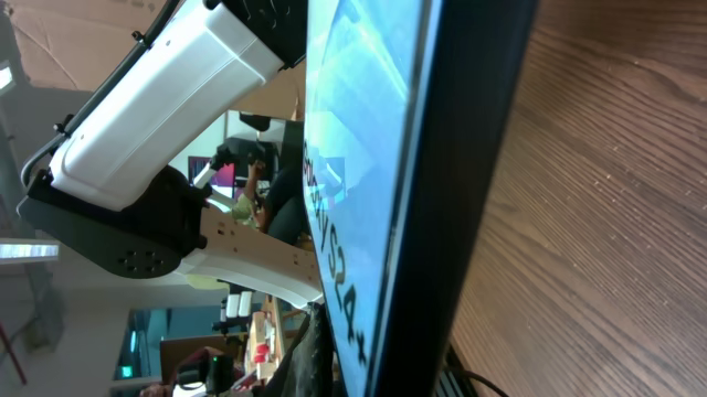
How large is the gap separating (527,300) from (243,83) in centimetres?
32.3

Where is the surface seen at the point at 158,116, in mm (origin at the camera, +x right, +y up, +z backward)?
(-124, 52, -230)

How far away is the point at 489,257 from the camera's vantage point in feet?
1.320

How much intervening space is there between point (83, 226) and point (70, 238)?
0.75 inches

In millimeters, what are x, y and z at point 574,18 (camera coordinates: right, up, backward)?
(204, 162, -321)

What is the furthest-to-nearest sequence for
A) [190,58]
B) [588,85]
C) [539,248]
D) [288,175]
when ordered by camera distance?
[288,175] → [539,248] → [588,85] → [190,58]

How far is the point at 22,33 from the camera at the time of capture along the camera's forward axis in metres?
0.647

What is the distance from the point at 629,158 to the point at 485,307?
0.213 metres

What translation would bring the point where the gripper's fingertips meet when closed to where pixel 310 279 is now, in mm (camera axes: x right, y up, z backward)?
(-46, -63, -329)

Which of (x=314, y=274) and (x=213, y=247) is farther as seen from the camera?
(x=314, y=274)

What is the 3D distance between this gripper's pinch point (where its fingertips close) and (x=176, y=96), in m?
0.193

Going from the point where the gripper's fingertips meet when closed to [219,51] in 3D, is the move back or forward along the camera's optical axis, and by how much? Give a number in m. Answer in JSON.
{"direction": "forward", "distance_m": 0.107}

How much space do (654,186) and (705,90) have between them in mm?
67

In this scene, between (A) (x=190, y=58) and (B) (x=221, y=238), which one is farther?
(B) (x=221, y=238)

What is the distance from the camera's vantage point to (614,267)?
0.907ft

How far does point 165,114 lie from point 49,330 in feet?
14.507

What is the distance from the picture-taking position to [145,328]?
11.853 ft

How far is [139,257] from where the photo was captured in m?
0.299

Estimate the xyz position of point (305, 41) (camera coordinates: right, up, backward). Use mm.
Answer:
(-25, 88, -202)

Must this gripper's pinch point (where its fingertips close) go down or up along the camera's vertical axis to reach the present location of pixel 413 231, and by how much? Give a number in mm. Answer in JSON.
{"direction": "up", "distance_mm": 31}

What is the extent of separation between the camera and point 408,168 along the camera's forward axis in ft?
0.118

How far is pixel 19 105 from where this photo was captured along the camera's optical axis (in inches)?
116.89

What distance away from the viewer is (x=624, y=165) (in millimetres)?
274

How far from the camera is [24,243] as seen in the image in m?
3.082

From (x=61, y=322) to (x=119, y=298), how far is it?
526mm

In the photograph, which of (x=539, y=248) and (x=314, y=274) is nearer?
(x=539, y=248)

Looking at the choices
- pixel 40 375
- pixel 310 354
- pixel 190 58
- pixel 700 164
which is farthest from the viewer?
pixel 40 375
